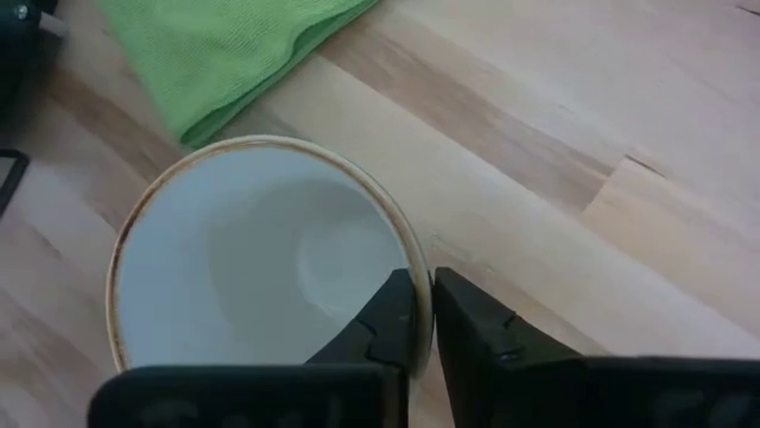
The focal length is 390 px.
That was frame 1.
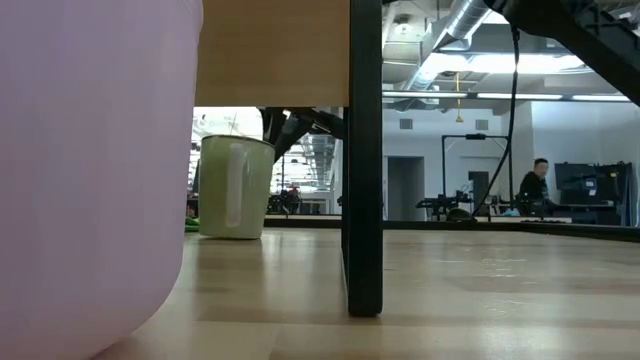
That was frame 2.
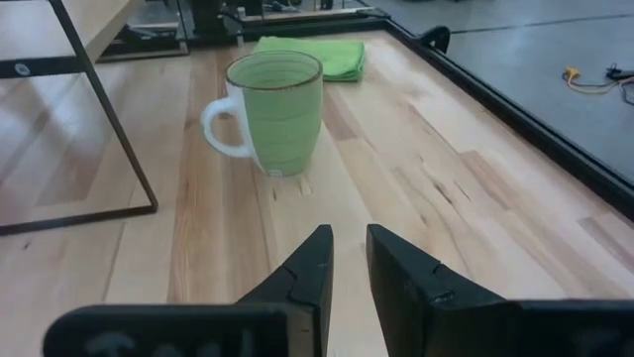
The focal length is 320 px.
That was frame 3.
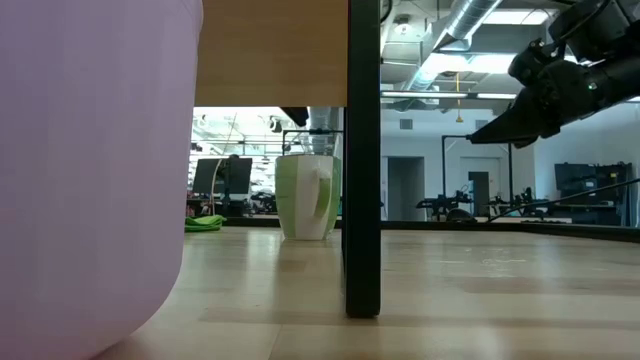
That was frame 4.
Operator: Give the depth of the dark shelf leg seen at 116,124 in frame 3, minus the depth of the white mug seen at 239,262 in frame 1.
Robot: 9.2 centimetres
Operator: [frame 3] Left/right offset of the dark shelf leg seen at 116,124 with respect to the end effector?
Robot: left 16.2 centimetres
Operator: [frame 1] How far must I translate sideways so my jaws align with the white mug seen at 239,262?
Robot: left 6.5 centimetres
